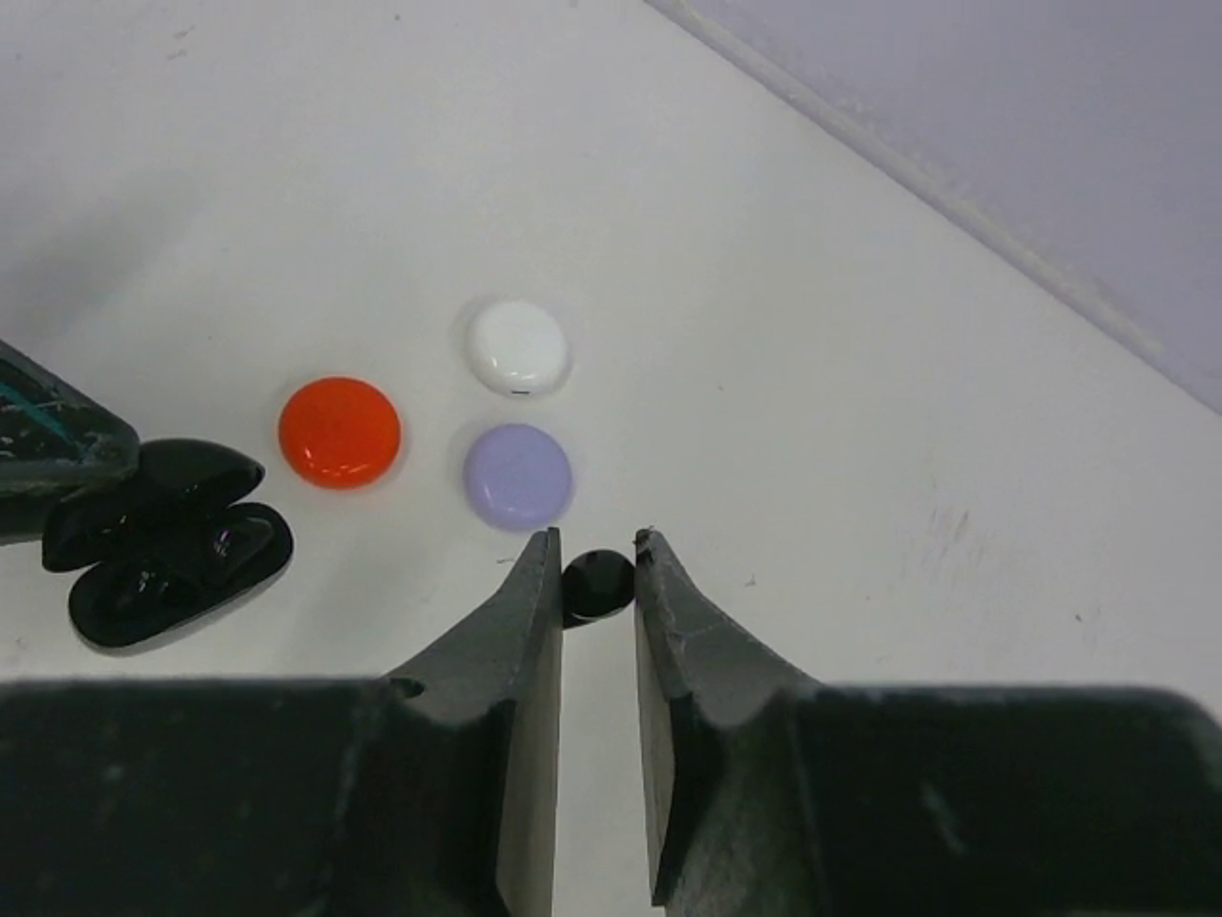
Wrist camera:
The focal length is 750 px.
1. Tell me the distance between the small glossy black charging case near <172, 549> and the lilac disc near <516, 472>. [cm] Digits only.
17.3
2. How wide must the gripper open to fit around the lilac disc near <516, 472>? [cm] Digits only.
4.7
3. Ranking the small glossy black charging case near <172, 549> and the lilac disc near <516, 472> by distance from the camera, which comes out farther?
lilac disc
